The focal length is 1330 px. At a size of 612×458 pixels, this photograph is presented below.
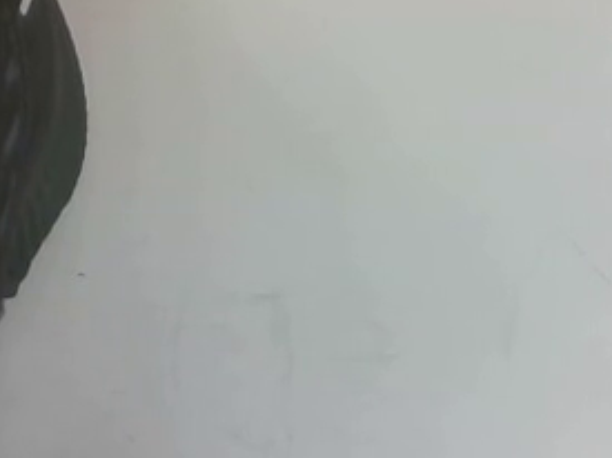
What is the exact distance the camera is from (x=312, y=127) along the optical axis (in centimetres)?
33.2

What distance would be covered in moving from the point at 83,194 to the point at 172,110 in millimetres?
38

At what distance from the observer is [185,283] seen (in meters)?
0.286

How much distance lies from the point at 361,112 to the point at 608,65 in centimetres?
7.8

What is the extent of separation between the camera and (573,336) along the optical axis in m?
0.294

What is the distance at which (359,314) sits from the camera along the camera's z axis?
289 mm

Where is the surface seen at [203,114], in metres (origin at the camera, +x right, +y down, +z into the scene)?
(-0.025, -0.028, 0.328)

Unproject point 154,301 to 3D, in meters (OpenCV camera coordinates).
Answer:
(-0.032, 0.015, 0.281)

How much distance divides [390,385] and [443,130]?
0.088 meters

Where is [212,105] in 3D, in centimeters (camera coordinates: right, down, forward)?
(-2.3, -3.1, 33.1)

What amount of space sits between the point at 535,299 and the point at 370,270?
38 mm

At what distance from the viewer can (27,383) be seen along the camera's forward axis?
26.0 cm

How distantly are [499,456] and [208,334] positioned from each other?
6.4 centimetres

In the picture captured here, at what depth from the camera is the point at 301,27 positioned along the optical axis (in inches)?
14.21

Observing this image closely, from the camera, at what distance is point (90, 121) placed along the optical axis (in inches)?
12.51

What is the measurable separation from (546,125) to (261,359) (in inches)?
4.52

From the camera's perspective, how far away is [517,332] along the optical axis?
29.3 centimetres

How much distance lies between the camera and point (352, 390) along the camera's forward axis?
0.273 meters
